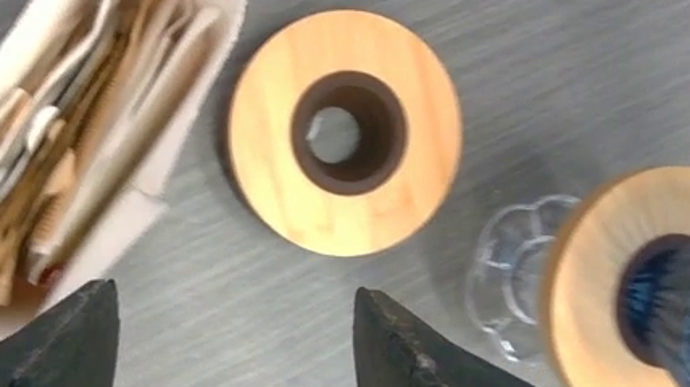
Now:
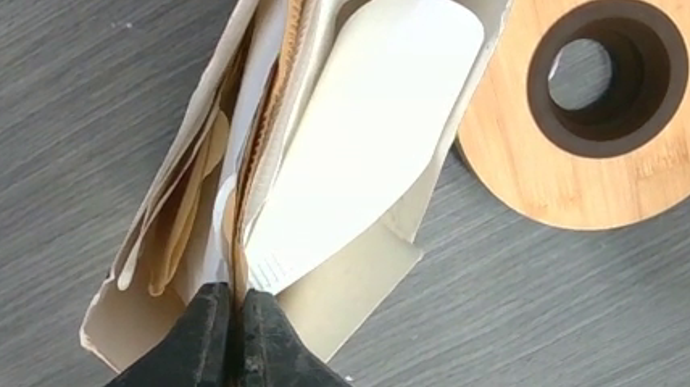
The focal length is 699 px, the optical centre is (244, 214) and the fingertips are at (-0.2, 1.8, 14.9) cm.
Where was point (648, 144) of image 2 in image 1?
[382, 187]
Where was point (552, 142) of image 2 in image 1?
[309, 179]
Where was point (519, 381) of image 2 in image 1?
out of view
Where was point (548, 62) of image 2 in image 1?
[308, 117]
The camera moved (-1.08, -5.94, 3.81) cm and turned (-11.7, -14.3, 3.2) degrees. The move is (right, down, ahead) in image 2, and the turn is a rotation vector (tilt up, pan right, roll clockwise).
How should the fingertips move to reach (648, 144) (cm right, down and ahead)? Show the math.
In image 1: (382, 187)
Lens distortion: small
With the camera's turn undone = (382, 187) rotated by (11.7, 14.3, -3.2) degrees = (579, 17)
Parallax in y = 17 − 144 = -127 px
Pixels from centre = 17 − 214 = -197 px
Depth = (focal length × move down − pixels from centre × move ahead) ÷ parallax = (699 × (-5.94) − (-197) × 3.81) ÷ (-127) = (-4152.06 − (-750.57)) ÷ (-127) = -3401.49 ÷ (-127) = 26.8 cm
Right of the camera ≈ 15.7 cm
Down from the camera ≈ -2.7 cm
From the fingertips = (right, down, depth) − fingertips = (15.7, -2.7, 26.8) − (-0.2, 1.8, 14.9) = (15.9, -4.5, 11.9) cm
Between the fingers? no
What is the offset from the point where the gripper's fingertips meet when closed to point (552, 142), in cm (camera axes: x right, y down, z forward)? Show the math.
In image 1: (309, 179)
Lens distortion: small
With the camera's turn undone = (309, 179) rotated by (11.7, 14.3, -3.2) degrees = (493, 16)
Parallax in y = 16 − 142 = -126 px
Pixels from centre = 16 − 214 = -198 px
Depth = (focal length × move down − pixels from centre × move ahead) ÷ parallax = (699 × (-5.94) − (-198) × 3.81) ÷ (-126) = (-4152.06 − (-754.38)) ÷ (-126) = -3397.68 ÷ (-126) = 27.0 cm
Right of the camera = (x − centre x) × depth ÷ focal length = (552 − 244) × 27.0 ÷ 699 = 11.9 cm
Down from the camera = (y − centre y) × depth ÷ focal length = (142 − 214) × 27.0 ÷ 699 = -2.8 cm
From the fingertips = (right, down, depth) − fingertips = (11.9, -2.8, 27.0) − (-0.2, 1.8, 14.9) = (12.1, -4.6, 12.1) cm
Between the fingers? no
